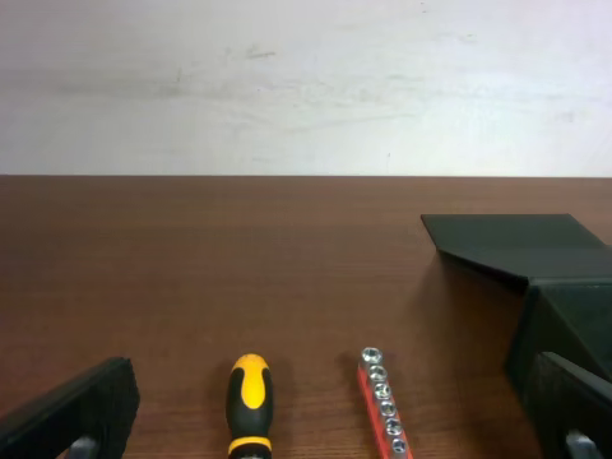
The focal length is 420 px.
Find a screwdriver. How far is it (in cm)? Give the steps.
Location: (250, 399)
Endpoints: (226, 406), (273, 406)
Apparent size = 273 - 226 = 47 px
Real size: about 2.8 cm
Depth = focal length * real size / apparent size = 420 * 2.8 / 47 = 25.0 cm
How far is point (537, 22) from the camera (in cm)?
54.1
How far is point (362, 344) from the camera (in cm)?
33.3
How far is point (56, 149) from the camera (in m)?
0.562
